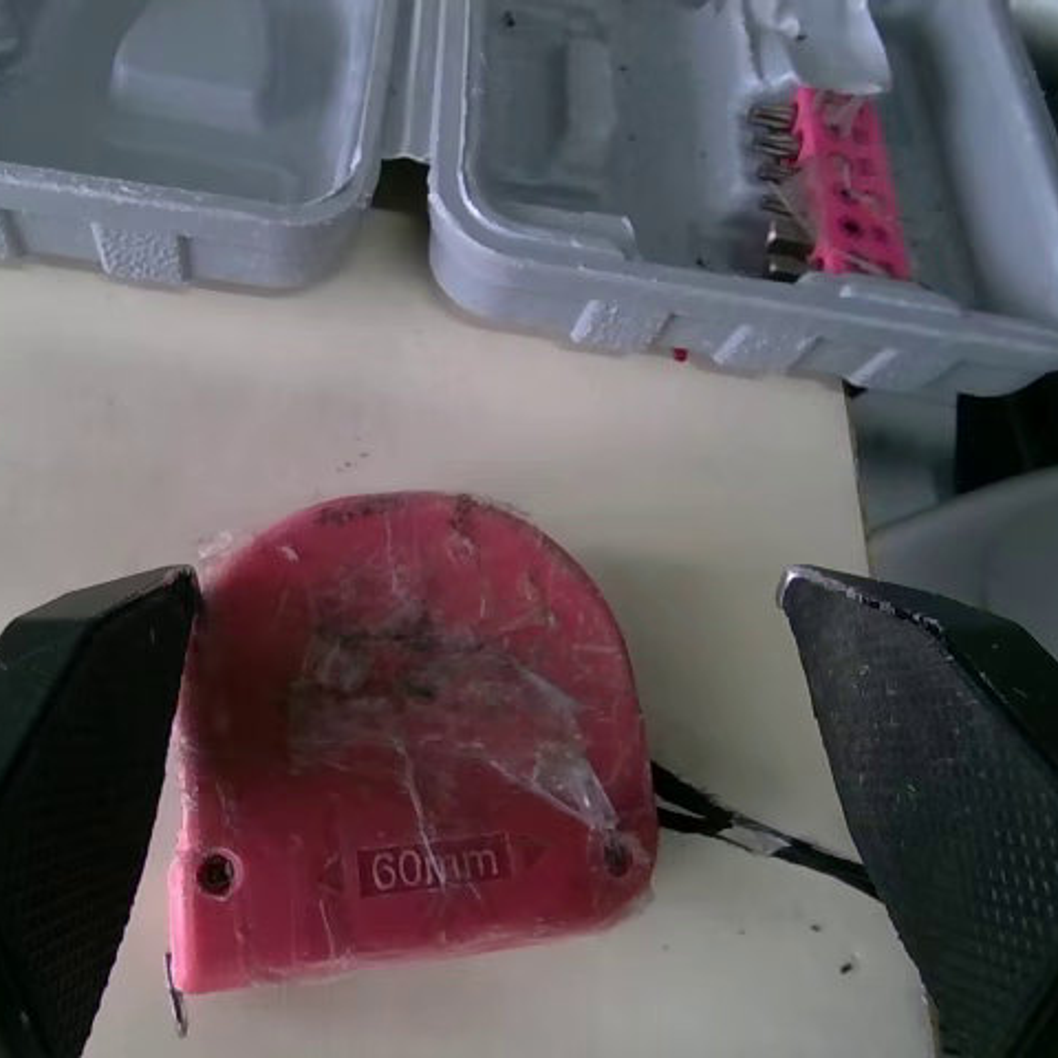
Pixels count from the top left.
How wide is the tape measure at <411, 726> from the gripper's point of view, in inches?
My estimate is 2.1 inches.
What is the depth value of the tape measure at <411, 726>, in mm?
It's roughly 99 millimetres from the lens.
